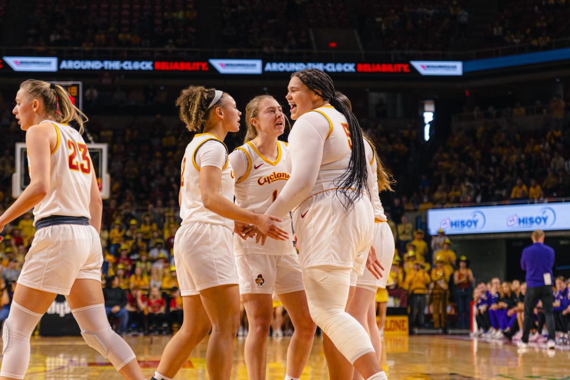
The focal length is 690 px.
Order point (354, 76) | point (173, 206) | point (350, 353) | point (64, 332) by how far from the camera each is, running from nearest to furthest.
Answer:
point (350, 353) → point (64, 332) → point (173, 206) → point (354, 76)

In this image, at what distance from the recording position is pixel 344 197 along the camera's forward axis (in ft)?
14.0

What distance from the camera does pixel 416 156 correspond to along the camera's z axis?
24.7 m

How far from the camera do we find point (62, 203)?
423 centimetres

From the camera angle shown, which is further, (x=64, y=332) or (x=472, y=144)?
(x=472, y=144)

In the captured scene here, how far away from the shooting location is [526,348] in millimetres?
11086

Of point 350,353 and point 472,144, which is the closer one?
point 350,353

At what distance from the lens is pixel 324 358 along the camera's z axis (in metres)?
8.98

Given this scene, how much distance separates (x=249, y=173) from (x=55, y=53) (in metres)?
19.3

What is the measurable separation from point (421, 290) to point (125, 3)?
17.5 meters

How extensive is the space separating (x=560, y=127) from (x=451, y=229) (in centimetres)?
718

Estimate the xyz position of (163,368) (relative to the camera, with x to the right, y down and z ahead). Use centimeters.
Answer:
(-81, 119, 459)

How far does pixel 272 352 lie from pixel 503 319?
5742 mm

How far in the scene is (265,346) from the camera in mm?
5016

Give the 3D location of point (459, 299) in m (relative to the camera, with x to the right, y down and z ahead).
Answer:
(3.91, 2.44, 15.45)

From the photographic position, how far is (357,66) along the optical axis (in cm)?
2389

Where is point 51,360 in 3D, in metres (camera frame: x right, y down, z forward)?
(-3.04, 2.22, 8.98)

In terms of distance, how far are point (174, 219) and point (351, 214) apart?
14.5 meters

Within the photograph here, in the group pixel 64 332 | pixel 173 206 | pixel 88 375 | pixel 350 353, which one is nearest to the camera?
pixel 350 353

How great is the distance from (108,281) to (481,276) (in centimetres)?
1243

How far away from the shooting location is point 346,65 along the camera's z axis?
2383 cm

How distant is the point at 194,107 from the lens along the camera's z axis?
16.1ft

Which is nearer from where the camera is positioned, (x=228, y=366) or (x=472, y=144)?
(x=228, y=366)
